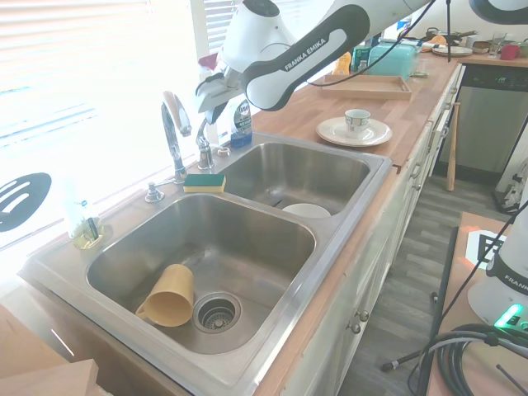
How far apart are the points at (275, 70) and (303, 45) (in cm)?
6.4
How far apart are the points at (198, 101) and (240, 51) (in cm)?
14.2
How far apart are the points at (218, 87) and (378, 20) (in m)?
0.350
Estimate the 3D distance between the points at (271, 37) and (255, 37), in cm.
3.4
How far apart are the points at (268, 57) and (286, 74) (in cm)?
6.5
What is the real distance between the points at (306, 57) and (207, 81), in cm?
23.7
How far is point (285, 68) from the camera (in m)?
0.564
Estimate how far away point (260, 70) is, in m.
0.583
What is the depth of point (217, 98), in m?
0.752
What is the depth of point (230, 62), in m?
0.675
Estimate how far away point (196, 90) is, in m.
0.691
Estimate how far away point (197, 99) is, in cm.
71.3
